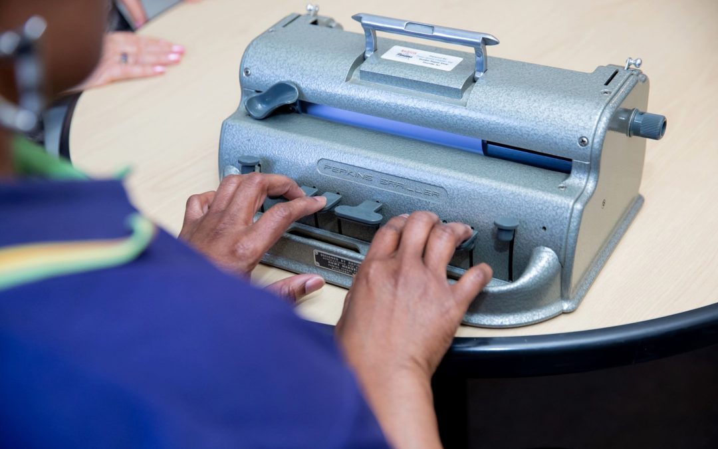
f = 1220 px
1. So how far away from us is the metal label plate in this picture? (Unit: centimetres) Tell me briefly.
It's about 109 cm away.
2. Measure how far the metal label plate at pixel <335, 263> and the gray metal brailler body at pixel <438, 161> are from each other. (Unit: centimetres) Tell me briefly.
That's roughly 13 cm.
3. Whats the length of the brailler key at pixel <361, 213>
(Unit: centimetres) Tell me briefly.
4 cm end to end.
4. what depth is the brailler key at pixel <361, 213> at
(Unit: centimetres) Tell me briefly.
Around 107 cm.
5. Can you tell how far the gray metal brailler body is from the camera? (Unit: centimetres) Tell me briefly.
Around 108 cm.
